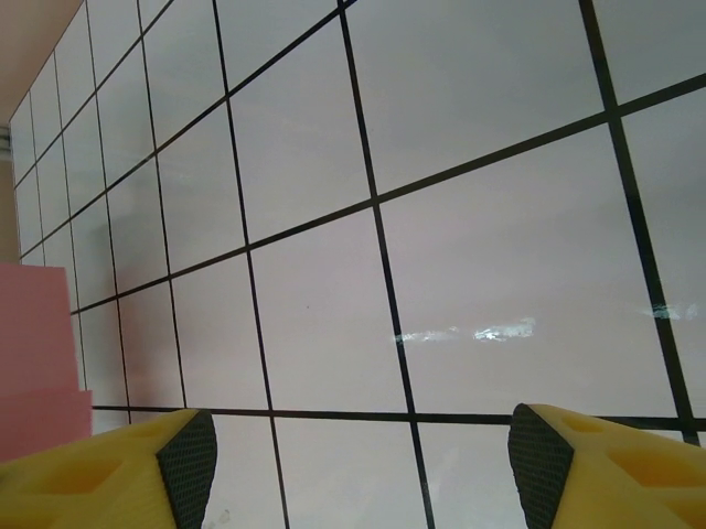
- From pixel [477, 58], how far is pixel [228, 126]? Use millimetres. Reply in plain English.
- The segment joining pixel [477, 58] and pixel [228, 126] has a length of 167 millimetres.
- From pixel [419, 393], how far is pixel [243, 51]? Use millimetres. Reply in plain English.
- The segment joining pixel [419, 393] and pixel [243, 51] has a length of 226 millimetres.
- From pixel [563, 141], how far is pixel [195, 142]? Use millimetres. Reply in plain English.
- The segment joining pixel [563, 141] and pixel [195, 142] has a length of 242 millimetres.
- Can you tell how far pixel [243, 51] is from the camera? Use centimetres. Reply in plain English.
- In camera coordinates, pixel [243, 51] has a depth of 26.7 centimetres.
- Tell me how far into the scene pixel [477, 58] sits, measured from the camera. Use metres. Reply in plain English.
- From the lens, pixel [477, 58] is about 0.171 metres away.
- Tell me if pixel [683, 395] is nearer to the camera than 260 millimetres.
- yep
